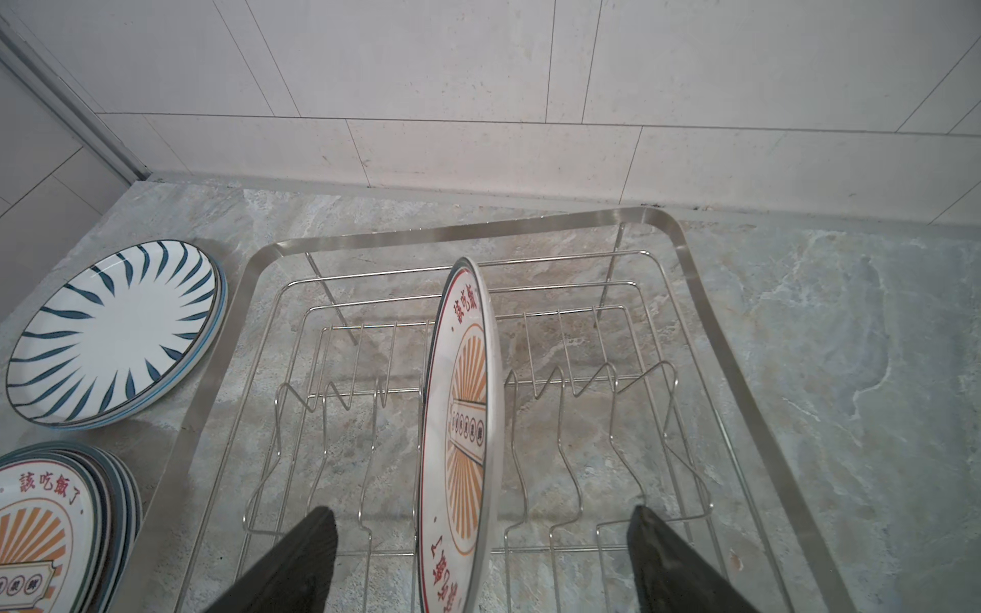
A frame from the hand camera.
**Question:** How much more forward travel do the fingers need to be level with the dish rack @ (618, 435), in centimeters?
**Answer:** Close to 14.9 centimeters.

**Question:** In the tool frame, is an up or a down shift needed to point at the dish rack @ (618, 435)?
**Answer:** For pointing at the dish rack @ (618, 435), the required vertical shift in the gripper's own frame is down.

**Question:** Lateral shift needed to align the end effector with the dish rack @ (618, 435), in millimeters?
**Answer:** 121 millimeters to the right to line up with the dish rack @ (618, 435).

